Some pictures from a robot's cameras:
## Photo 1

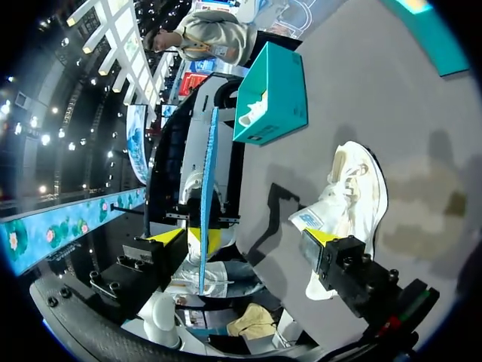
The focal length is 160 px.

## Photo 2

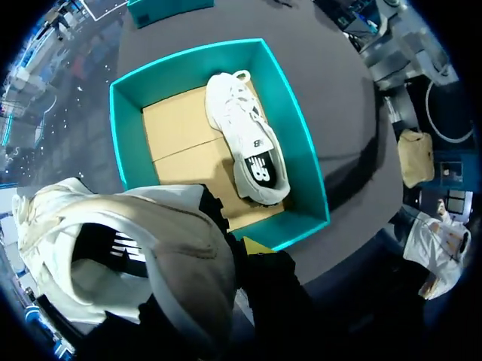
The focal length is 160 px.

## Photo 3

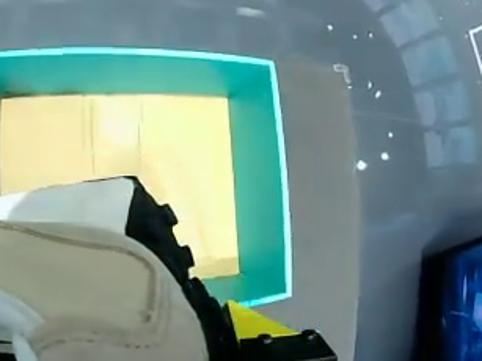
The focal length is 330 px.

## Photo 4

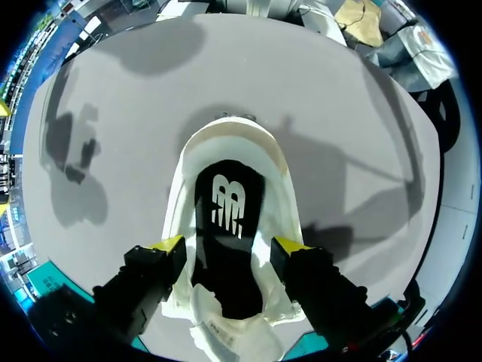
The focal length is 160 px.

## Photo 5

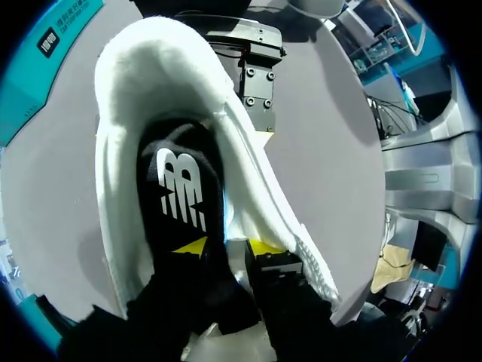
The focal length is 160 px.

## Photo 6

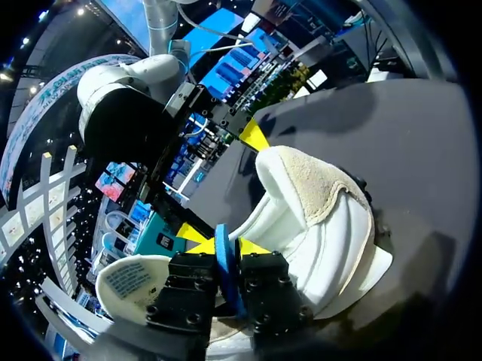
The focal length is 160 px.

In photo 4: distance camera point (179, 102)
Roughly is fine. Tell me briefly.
The camera depth at point (179, 102) is 171 millimeters.
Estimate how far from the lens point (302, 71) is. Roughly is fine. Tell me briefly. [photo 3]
The camera sees point (302, 71) at a depth of 603 millimeters.
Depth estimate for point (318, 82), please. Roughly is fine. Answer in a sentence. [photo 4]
The estimated depth of point (318, 82) from the camera is 174 millimeters.
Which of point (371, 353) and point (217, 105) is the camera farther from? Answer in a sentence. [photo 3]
Given point (371, 353) and point (217, 105), the farther one from the lens is point (371, 353).
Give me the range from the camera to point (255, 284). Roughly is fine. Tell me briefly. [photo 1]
The depth of point (255, 284) is 1291 millimeters.
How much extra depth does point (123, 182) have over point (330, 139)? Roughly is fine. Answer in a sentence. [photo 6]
Subtracting the depth of point (330, 139) from that of point (123, 182) gives 5440 millimeters.
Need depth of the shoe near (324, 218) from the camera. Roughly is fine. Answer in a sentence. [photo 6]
From the look of it, the shoe near (324, 218) is 59 millimeters from the camera.
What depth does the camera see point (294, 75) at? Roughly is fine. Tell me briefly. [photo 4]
Point (294, 75) lies at roughly 173 millimeters from the camera.
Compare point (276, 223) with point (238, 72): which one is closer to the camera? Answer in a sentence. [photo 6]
Between point (238, 72) and point (276, 223), the nearer to the camera turns out to be point (276, 223).
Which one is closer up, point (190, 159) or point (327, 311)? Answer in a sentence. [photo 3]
Of point (190, 159) and point (327, 311), the camera is closer to point (190, 159).
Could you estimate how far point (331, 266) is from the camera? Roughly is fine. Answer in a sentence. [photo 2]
Relative to the camera, point (331, 266) sits at a depth of 405 millimeters.
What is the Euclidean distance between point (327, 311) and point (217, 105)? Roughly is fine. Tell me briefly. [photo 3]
The distance separating point (327, 311) and point (217, 105) is roughly 430 millimeters.
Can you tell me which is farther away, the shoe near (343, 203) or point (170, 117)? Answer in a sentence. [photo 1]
For the shoe near (343, 203) versus point (170, 117), the deeper object is point (170, 117).
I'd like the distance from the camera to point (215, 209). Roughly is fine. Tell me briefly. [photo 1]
Along the camera's viewing axis, point (215, 209) is 281 millimeters out.
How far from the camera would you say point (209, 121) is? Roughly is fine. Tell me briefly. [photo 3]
Looking through the camera, point (209, 121) is about 504 millimeters away.
